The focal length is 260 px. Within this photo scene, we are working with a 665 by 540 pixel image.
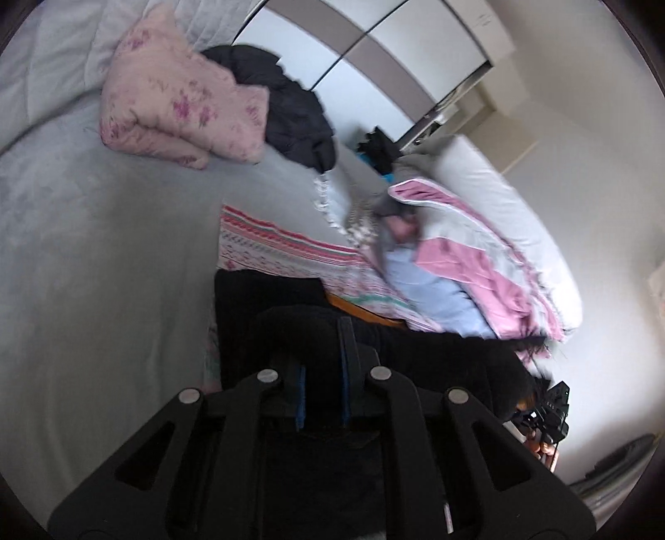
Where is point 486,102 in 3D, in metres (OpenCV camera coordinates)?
(1.609, -1.616, 1.727)

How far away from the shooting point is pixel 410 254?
52.1 centimetres

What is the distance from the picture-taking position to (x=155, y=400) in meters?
0.17

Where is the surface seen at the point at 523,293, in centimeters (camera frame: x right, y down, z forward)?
(53.0, 7.2, 51.7)

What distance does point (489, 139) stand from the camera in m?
1.78

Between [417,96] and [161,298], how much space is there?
1968 mm

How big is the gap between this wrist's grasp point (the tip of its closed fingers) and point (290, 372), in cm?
4.7

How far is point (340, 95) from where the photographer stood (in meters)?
1.45

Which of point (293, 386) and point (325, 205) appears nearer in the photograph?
point (293, 386)

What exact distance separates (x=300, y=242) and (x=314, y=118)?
35.3 centimetres

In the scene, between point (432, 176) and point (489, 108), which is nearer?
point (432, 176)

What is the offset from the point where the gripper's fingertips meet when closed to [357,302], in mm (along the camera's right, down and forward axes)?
(68, 35, 355)

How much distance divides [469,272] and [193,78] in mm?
675

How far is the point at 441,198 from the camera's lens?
20.29 inches

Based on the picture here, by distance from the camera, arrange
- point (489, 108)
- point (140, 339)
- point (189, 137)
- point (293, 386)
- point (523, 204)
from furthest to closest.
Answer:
1. point (489, 108)
2. point (523, 204)
3. point (189, 137)
4. point (140, 339)
5. point (293, 386)

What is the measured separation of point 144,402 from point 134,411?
0.01 meters

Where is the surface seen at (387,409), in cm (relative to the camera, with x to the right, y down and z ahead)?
(1.9, 4.2, 6.4)

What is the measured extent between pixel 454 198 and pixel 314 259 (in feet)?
1.12

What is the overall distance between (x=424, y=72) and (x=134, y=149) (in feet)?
6.11

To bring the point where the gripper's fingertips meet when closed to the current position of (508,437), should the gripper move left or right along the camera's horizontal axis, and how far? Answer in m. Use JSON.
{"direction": "right", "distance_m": 0.052}

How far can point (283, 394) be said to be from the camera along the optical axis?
0.07m

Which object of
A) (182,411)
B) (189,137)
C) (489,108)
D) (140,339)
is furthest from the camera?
(489,108)

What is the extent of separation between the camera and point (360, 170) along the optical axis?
109.9 centimetres

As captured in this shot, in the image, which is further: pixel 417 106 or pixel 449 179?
pixel 417 106

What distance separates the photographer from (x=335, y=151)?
0.71m

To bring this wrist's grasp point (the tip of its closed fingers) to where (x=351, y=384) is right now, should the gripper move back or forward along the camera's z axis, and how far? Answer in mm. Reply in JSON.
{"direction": "back", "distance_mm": 54}

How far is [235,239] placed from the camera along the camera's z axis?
1.188ft
